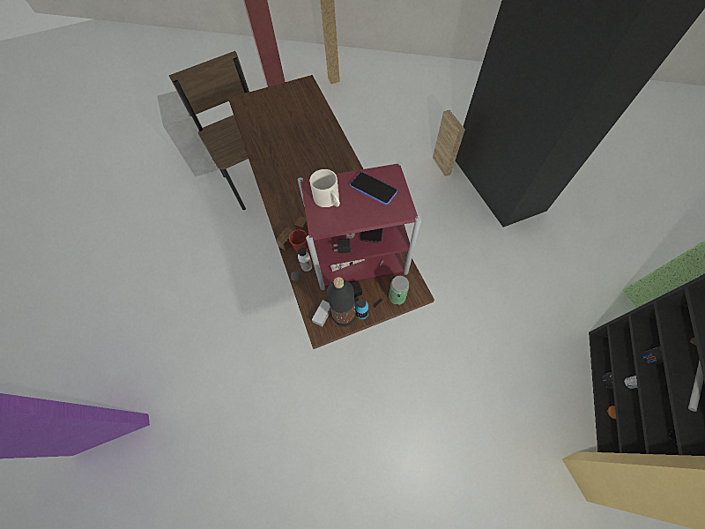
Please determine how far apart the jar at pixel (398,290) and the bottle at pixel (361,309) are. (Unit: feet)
0.5 feet

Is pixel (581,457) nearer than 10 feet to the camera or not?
yes

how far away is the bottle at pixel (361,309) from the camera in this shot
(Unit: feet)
4.0 feet

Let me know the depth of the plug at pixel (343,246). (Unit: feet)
3.9 feet

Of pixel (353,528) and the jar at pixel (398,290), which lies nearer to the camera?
the jar at pixel (398,290)

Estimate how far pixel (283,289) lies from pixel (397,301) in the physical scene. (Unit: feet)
3.9 feet

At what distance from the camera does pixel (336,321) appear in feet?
4.2 feet

